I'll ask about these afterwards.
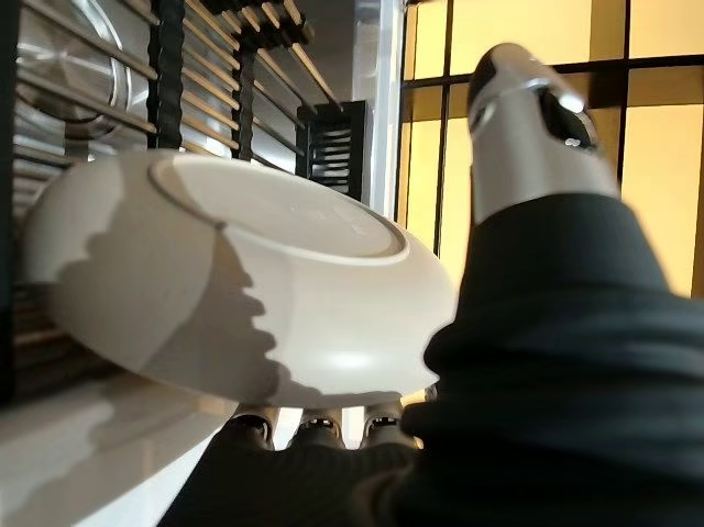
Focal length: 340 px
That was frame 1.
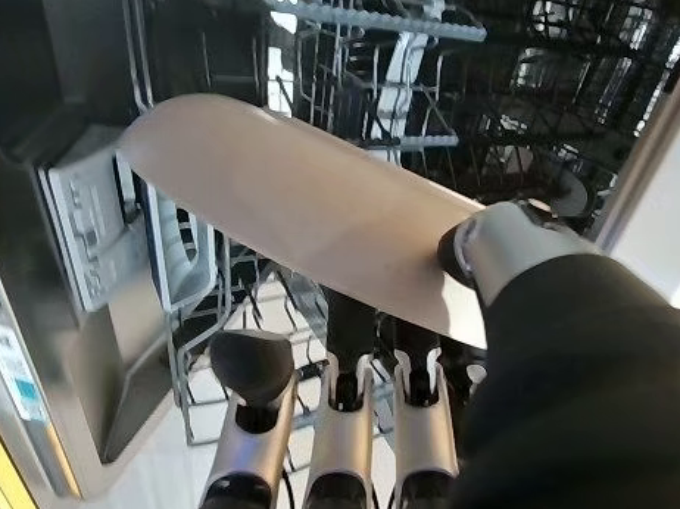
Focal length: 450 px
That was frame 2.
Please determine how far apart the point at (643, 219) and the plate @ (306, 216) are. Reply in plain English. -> My estimate is 21.4 cm.
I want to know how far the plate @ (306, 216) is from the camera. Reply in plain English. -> Approximately 13.8 cm.
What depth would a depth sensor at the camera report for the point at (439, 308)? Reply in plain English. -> The depth is 13.2 cm.
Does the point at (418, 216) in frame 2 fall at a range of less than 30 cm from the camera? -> yes
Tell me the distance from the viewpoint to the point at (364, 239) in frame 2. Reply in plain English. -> It's about 13.5 cm away.
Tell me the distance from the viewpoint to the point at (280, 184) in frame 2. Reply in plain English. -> About 14.2 cm from the camera.
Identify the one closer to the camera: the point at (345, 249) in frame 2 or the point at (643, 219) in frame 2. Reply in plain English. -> The point at (345, 249) in frame 2 is nearer the lens.
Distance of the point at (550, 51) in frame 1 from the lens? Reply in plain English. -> It's 49.2 cm away.
